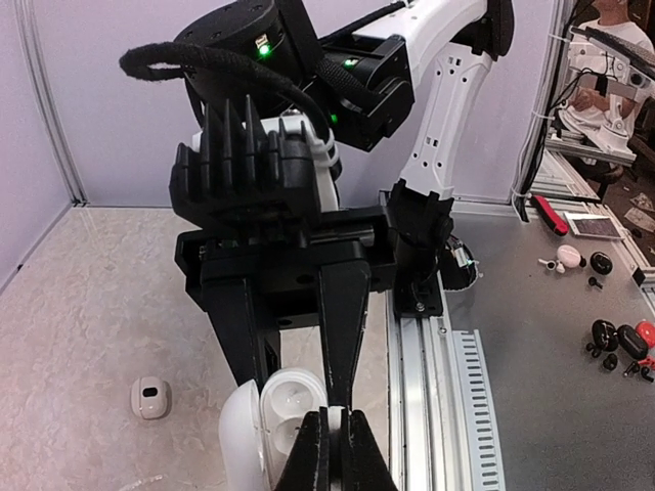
lens-to-point at (185, 396) distance (cm) ... 38.8
z offset the point at (425, 144) from the point at (286, 147) (cm) ... 30.1
greater camera distance (the point at (302, 158), the point at (521, 63)) ... point at (521, 63)
lens-to-point at (402, 161) distance (cm) ... 67.7
Euclidean distance the point at (302, 158) to the point at (425, 144) (cm) ... 33.7
the point at (559, 59) depth estimate (cm) ... 47.9
the point at (521, 63) → the point at (402, 161) length (cm) ... 29.7
